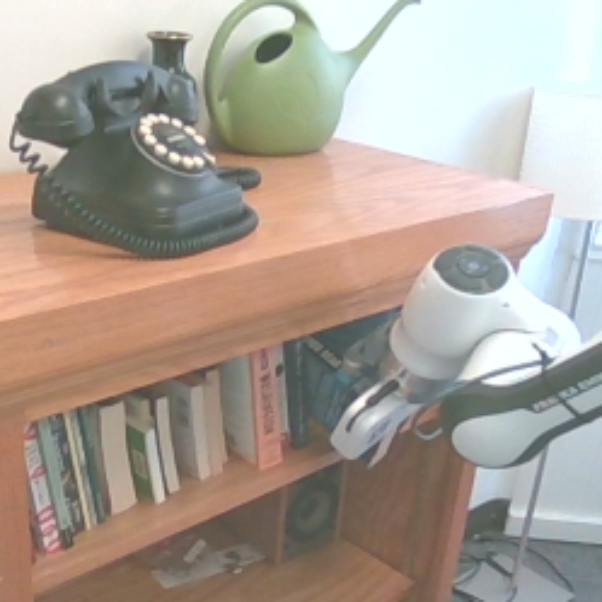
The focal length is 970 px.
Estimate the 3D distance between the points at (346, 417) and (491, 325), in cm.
18.6
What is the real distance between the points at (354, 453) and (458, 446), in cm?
16.4
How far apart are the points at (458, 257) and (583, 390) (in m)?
0.19
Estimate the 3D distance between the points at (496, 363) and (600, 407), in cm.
11.4
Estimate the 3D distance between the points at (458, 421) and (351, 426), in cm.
15.2
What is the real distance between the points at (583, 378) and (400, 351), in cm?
22.7
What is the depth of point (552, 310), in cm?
93.8
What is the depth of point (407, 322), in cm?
97.0
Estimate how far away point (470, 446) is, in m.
0.90
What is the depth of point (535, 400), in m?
0.84
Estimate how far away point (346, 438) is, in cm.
105.5
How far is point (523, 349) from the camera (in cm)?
91.0
